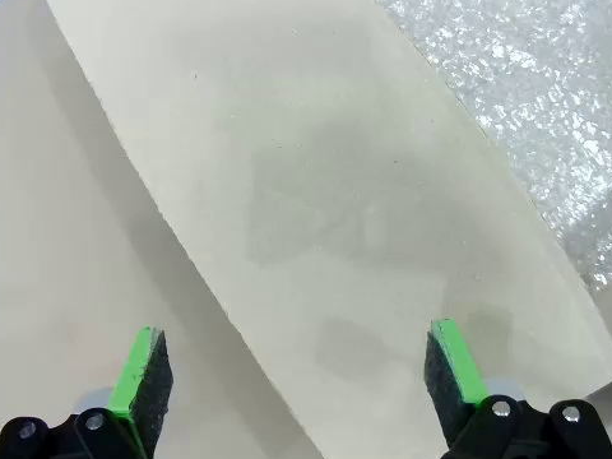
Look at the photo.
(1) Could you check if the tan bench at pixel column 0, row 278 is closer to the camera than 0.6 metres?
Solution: Yes
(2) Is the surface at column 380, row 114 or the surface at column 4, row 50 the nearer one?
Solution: surface at column 380, row 114
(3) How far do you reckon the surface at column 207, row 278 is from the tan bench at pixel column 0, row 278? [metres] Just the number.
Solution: 0.166
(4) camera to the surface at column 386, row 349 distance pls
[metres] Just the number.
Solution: 0.169
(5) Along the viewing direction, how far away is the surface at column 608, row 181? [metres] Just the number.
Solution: 0.214
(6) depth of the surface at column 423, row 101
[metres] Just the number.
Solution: 0.143
